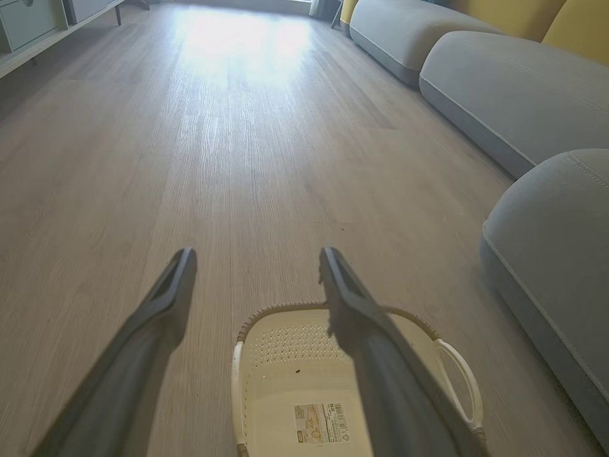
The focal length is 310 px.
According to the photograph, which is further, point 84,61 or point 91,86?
point 84,61

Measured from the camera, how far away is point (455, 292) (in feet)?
2.519

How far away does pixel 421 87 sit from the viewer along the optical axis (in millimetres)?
1677

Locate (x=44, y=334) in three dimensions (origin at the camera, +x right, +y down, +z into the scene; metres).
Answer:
(-0.469, 0.195, 0.508)

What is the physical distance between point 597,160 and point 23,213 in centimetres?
120.6

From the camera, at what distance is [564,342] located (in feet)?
1.856

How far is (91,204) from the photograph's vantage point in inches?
29.63

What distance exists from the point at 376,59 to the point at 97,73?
5.822 ft

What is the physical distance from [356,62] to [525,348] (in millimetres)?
1966

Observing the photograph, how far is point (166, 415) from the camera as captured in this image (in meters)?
0.466

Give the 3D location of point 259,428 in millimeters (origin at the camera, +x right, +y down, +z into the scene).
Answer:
(-68, 303, 469)

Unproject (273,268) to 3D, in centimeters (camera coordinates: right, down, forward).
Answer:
(-7.4, 9.3, 71.5)

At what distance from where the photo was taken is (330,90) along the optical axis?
1645mm

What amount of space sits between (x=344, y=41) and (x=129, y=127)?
83.28 inches

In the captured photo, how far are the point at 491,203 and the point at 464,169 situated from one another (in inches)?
7.90

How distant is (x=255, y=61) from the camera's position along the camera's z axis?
71.38 inches

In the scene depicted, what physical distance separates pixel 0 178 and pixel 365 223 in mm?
1034

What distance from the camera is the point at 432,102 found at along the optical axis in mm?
1616

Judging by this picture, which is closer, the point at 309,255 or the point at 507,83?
the point at 309,255

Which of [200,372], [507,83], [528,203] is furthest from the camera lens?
[507,83]

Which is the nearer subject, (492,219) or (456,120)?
(492,219)

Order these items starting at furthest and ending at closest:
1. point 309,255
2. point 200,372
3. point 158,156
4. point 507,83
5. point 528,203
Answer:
1. point 507,83
2. point 158,156
3. point 309,255
4. point 528,203
5. point 200,372

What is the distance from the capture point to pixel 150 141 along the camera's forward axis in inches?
39.94
